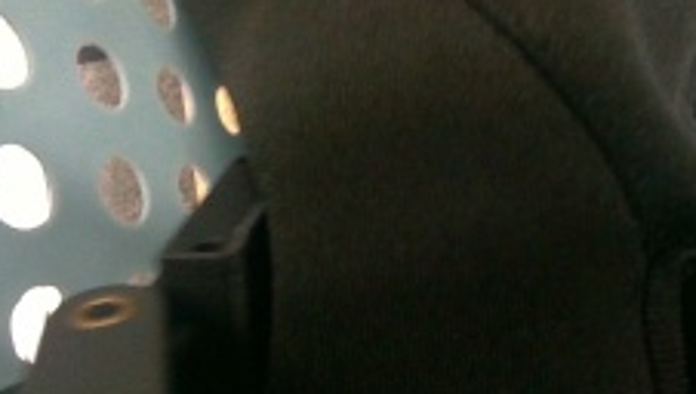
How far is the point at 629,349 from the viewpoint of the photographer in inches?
2.69

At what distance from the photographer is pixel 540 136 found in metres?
0.070

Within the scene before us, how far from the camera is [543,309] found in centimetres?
6.9

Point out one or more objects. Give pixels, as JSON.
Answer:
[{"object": "black glove", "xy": [466, 118]}]

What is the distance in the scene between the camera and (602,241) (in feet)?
0.223

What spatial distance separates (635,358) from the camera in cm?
6.8

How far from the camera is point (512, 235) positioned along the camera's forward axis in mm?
69
